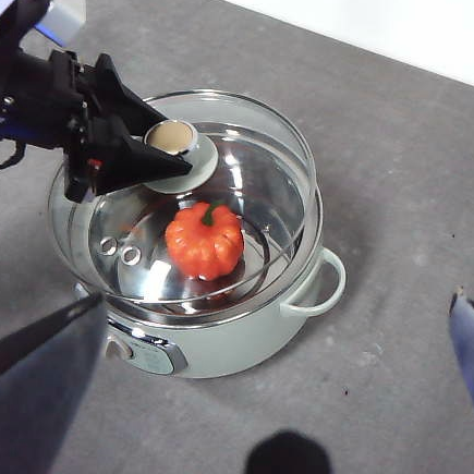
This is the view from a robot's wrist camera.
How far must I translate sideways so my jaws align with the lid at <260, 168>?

1.9 cm left.

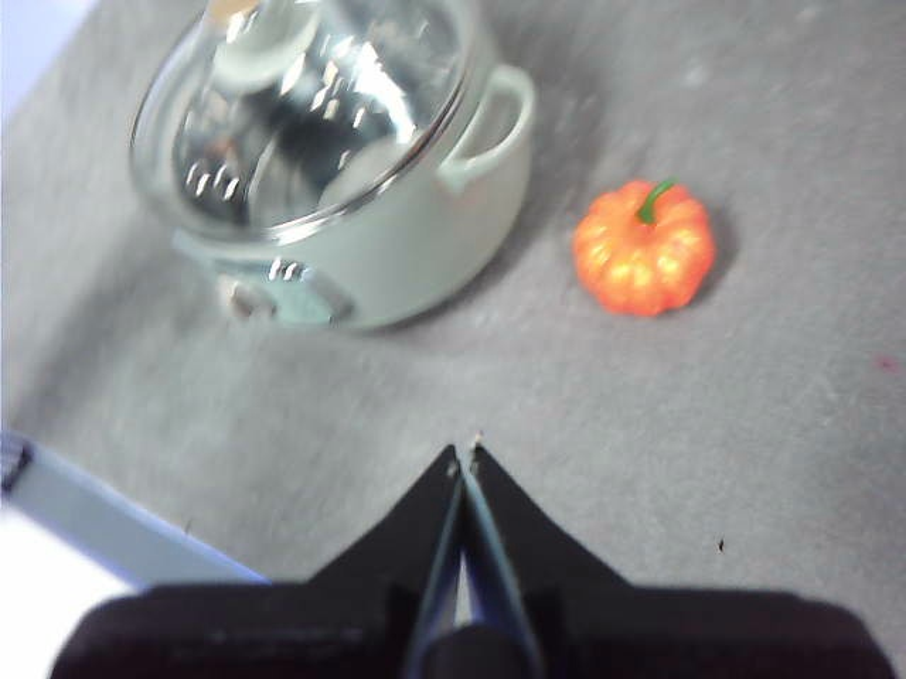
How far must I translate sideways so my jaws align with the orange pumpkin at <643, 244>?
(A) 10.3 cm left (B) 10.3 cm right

(B) 10.3 cm right

